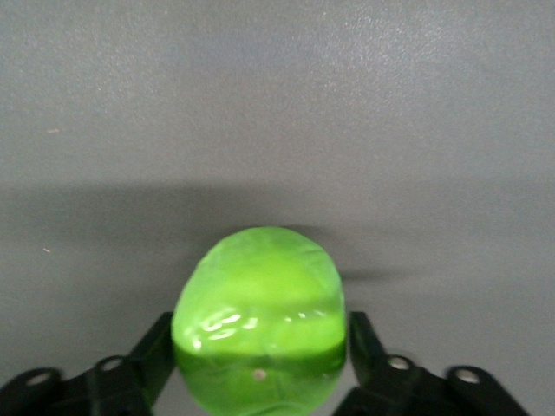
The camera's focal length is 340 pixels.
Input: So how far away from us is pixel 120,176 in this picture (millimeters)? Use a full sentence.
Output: From the lens, pixel 120,176 is about 168mm away.
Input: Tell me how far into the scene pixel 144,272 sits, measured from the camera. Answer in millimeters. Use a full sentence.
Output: The depth of pixel 144,272 is 179mm.
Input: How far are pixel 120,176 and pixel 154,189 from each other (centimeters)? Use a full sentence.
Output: A straight line from pixel 120,176 to pixel 154,189 would be 2cm long.
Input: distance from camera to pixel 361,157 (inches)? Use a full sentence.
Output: Seen from the camera, pixel 361,157 lies at a depth of 7in.
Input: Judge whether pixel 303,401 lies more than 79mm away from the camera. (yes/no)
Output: Yes
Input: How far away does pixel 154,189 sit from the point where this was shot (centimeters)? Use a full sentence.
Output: In this image, the depth of pixel 154,189 is roughly 17cm.
